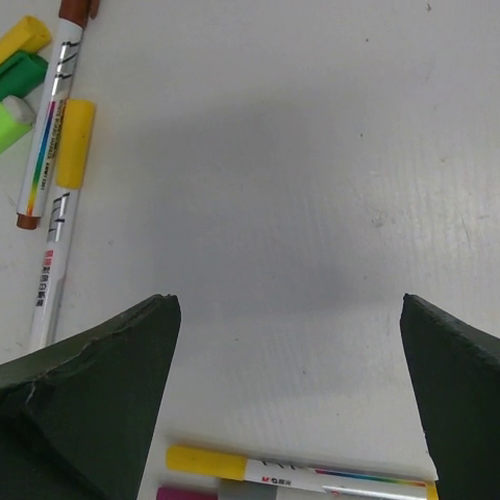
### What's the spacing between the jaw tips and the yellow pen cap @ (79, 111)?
That's about 13.3 centimeters.

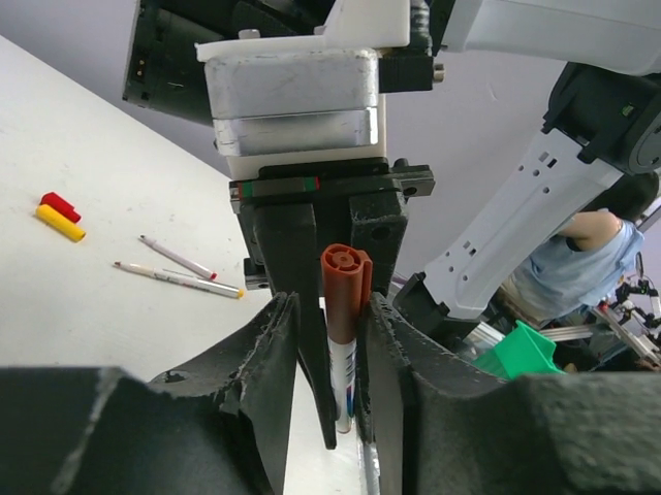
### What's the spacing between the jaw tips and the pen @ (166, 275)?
That's about 29.0 centimeters.

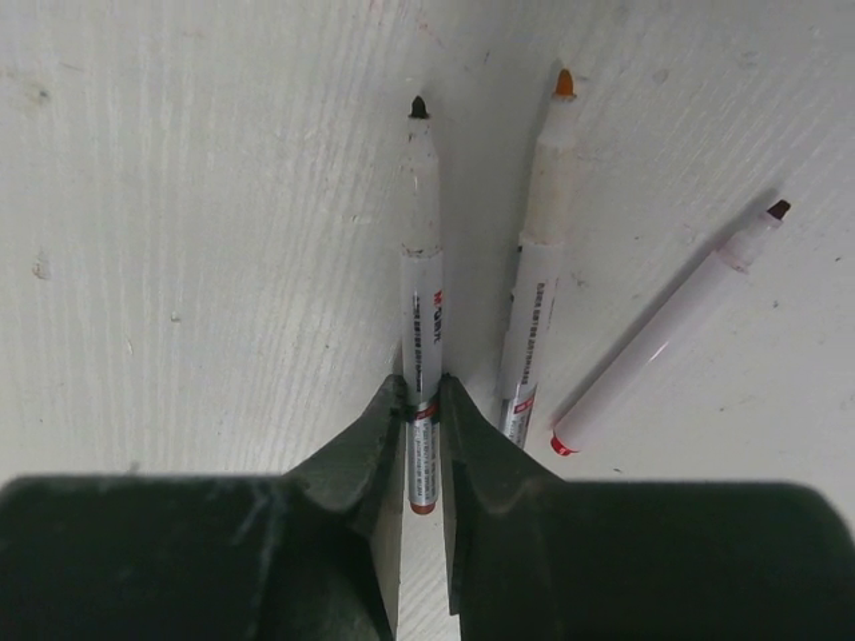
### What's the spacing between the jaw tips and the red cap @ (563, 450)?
That's about 4.6 centimeters.

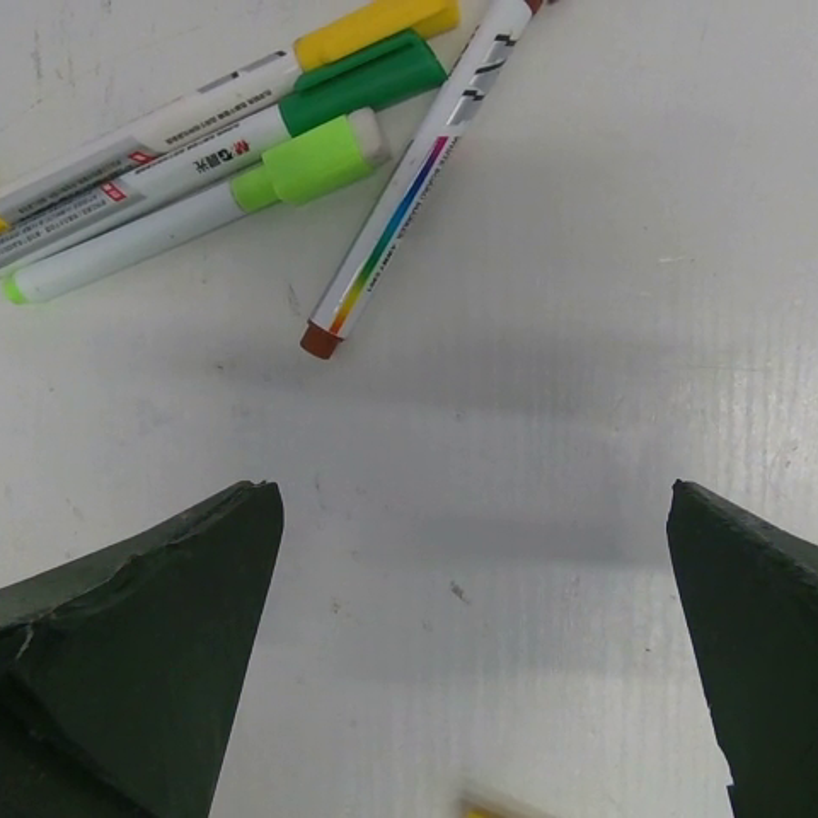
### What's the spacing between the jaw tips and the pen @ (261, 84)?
That's about 11.4 centimeters.

